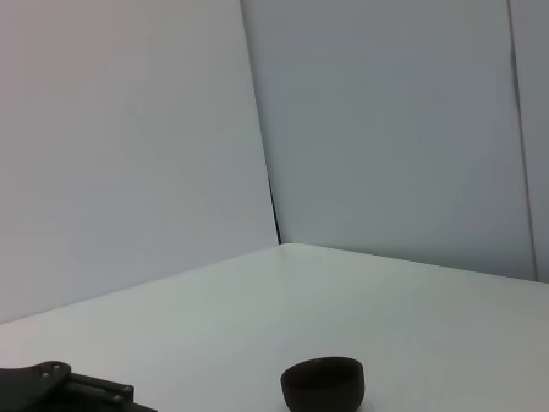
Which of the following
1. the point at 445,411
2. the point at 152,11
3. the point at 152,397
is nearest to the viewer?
the point at 445,411

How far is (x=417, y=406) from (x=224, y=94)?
0.561 metres

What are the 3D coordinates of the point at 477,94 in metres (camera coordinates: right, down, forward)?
(0.183, -0.100, 0.669)

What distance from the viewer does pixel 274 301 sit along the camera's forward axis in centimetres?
71.7

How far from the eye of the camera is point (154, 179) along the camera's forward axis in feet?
2.866

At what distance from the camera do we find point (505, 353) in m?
0.501

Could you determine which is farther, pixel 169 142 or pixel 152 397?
pixel 169 142

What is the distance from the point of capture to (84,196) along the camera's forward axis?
0.829 meters

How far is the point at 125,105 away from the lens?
84.8 centimetres

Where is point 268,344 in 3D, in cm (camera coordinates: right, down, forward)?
(-0.5, 11.2, 59.5)

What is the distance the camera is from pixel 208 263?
3.015 ft

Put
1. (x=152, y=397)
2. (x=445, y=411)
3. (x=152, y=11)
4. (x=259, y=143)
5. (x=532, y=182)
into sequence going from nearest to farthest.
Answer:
(x=445, y=411) → (x=152, y=397) → (x=532, y=182) → (x=152, y=11) → (x=259, y=143)

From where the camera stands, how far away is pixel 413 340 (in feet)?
1.813

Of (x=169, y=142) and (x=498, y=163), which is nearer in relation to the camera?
(x=498, y=163)

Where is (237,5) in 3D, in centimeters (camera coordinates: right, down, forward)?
(-4.4, -24.3, 91.8)

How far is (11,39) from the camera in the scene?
777mm

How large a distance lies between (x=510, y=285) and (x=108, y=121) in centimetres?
46.7

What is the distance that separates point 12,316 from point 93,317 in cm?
9.7

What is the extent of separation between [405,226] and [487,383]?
342 mm

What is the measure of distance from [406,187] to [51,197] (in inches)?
14.91

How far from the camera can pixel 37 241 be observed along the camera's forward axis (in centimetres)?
80.5

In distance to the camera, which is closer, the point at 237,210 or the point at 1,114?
the point at 1,114

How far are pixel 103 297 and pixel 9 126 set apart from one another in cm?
21.0
